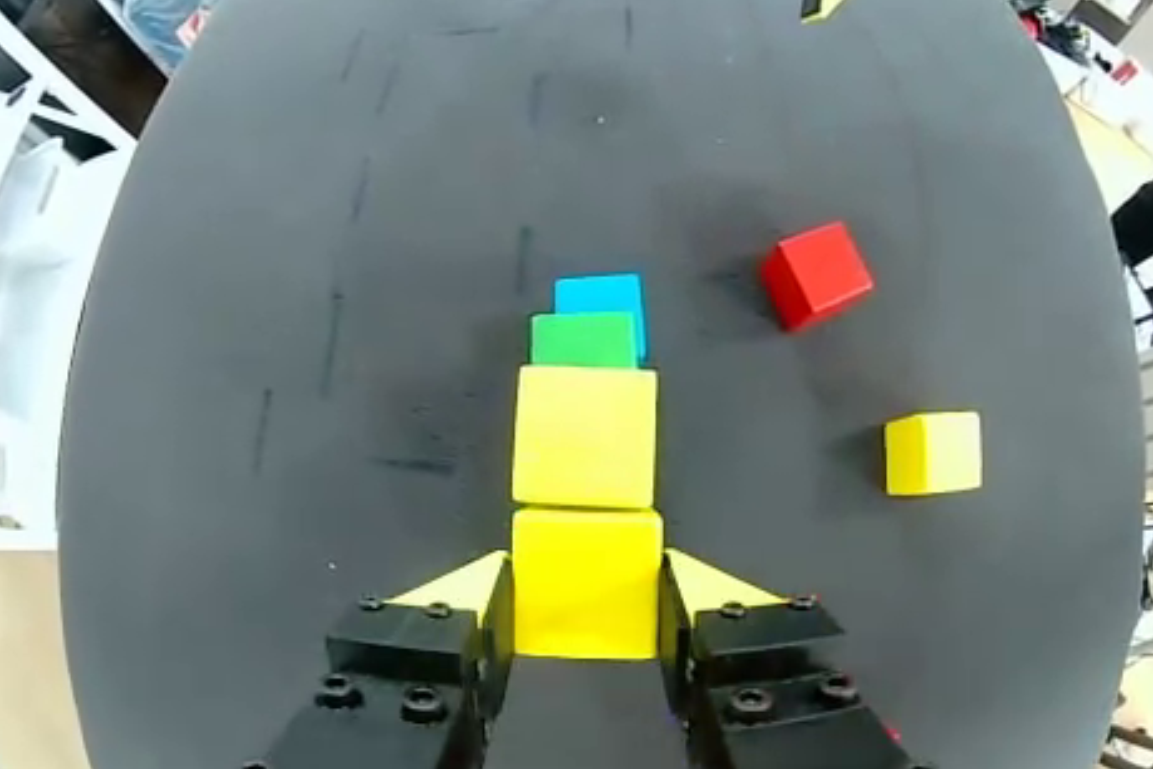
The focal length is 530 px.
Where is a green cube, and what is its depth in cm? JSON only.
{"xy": [568, 340], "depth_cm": 14.9}
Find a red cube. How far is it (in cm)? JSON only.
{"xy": [815, 272], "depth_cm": 18.3}
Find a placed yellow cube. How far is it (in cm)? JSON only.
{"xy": [930, 448], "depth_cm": 16.5}
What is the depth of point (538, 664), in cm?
18.1
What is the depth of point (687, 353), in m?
0.208
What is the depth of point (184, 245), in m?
0.233
